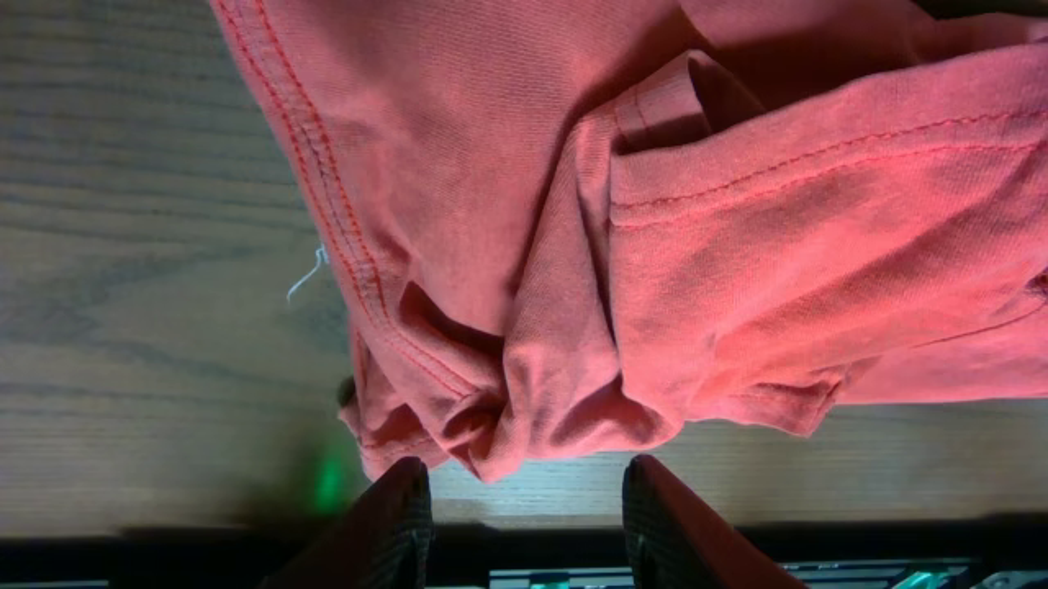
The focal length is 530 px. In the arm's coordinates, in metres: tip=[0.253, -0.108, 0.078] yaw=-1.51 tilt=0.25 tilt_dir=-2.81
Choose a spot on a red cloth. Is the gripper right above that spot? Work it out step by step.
Red cloth: pixel (678, 211)
Where the gripper would land: (507, 248)
Offset right in the picture ≈ 0.044 m
Offset up in the picture ≈ 0.015 m
Picture right, in the arm's axes = (cos(yaw), sin(yaw)) = (cos(-1.51), sin(-1.51)) = (0.061, -0.998)
Picture up, in the arm's axes = (-sin(yaw), cos(yaw)) = (0.998, 0.061)
Move = offset right · picture right + offset up · picture up = 0.044 · (0.061, -0.998) + 0.015 · (0.998, 0.061) = (0.018, -0.043) m
New position = tip + move = (0.253, -0.108) + (0.018, -0.043) = (0.271, -0.151) m
Length of the move = √(0.018² + (-0.043)²) = 0.047 m
Lined up (within 0.02 m)? 0.047 ≥ 0.02, so no
